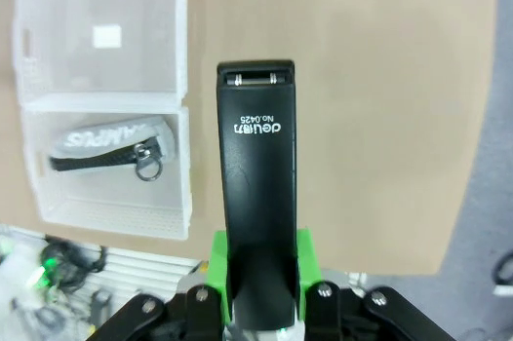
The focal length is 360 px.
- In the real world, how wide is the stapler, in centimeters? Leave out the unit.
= 2.5
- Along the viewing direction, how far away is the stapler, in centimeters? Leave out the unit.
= 11.7
